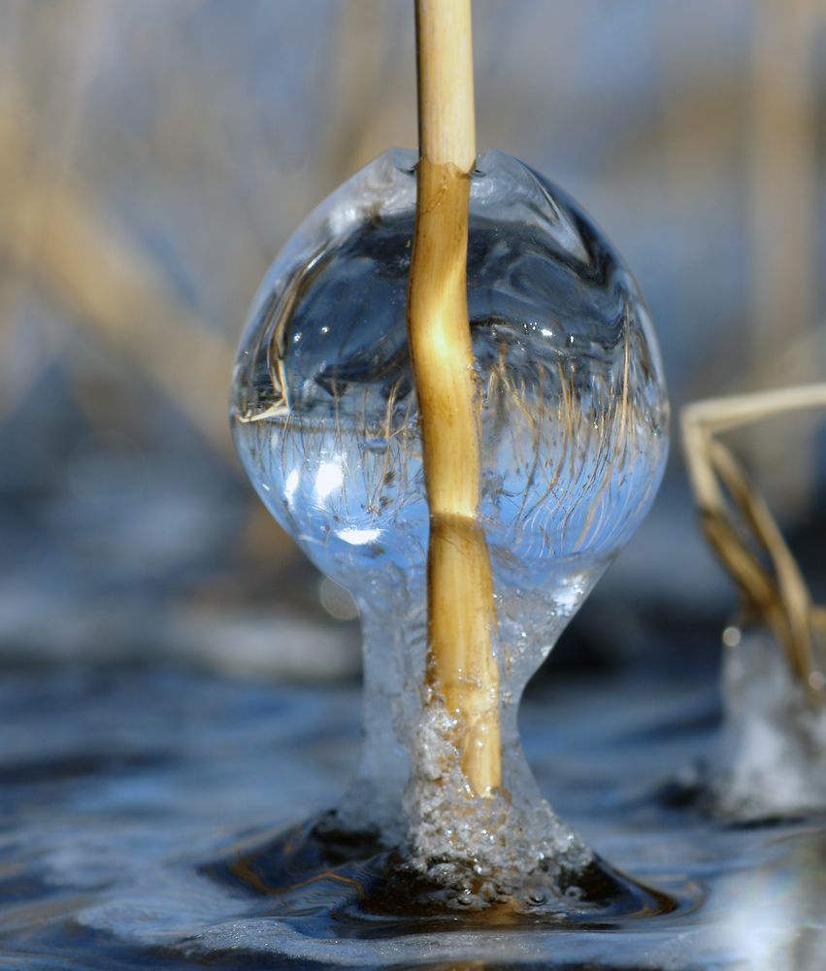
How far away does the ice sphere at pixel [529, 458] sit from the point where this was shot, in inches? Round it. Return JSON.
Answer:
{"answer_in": 7}
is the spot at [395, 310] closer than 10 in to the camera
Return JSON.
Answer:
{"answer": true}
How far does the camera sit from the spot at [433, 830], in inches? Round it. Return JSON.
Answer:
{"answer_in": 7}
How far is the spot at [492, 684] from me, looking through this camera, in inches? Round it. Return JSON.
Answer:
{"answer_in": 7}
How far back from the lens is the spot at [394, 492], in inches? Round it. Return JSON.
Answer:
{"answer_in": 7}
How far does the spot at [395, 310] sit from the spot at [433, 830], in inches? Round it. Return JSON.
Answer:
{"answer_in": 2}
